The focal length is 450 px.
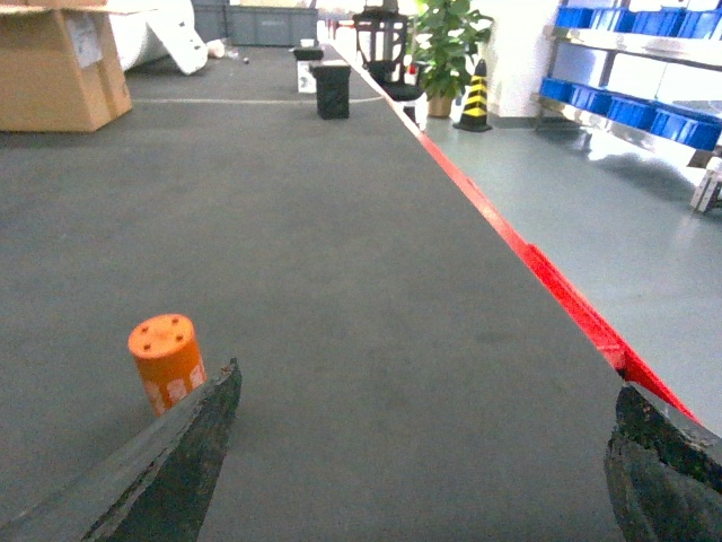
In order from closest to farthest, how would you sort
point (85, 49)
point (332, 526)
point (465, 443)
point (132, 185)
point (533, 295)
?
point (332, 526) → point (465, 443) → point (533, 295) → point (132, 185) → point (85, 49)

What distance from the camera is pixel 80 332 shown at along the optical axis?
0.450m

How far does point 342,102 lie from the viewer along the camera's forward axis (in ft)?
3.948

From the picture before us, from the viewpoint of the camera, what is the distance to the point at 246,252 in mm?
603

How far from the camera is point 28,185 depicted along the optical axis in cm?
77.6

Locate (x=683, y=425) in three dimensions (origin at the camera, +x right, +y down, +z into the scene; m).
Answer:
(0.056, 0.026, 0.081)

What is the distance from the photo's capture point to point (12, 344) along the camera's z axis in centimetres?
43.2

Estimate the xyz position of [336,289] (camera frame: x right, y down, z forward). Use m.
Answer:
(-0.039, 0.009, 0.533)

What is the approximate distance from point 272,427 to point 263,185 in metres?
0.546

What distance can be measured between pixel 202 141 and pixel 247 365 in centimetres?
77.0

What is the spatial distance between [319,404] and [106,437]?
16.5 centimetres

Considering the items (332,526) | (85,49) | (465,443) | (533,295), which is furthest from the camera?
(85,49)

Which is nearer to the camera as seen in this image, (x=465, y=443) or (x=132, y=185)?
(x=465, y=443)

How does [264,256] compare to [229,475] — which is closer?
[229,475]

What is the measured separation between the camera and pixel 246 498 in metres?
0.311

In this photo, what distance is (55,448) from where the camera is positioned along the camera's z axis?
33.8 centimetres

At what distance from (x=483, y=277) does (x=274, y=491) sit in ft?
1.181

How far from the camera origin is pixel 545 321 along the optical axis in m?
0.492

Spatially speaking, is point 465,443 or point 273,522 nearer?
point 273,522

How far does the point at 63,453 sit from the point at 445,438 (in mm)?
288

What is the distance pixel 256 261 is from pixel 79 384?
24.7 cm

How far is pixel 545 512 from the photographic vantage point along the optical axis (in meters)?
0.315

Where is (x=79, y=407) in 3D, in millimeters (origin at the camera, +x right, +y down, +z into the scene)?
(-239, 103, 371)
